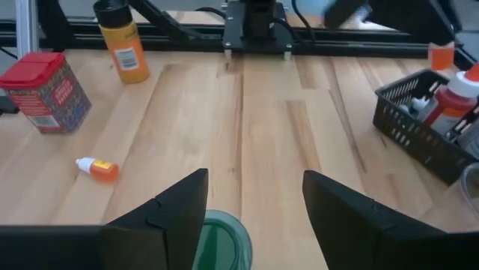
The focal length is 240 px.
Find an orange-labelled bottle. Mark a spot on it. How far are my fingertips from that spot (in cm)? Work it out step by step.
Where the fingertips would meet: pixel (261, 177), depth ≈ 10.9 cm
Orange-labelled bottle: pixel (103, 169), depth ≈ 25.7 cm
Forward = object depth − fingertip depth = 25.7 − 10.9 = 14.8 cm
Right of the fingertips ≈ -15.3 cm
Down from the fingertips ≈ 1.7 cm
Distance = √(forward² + right² + down²) = √(14.8² + (-15.3)² + 1.7²) = 21.4 cm
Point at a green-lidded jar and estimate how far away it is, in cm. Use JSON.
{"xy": [225, 248], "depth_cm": 12.2}
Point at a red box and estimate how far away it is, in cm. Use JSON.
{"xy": [39, 82], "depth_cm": 25.8}
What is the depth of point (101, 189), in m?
0.26
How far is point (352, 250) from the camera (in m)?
0.07
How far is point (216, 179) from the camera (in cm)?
27.1
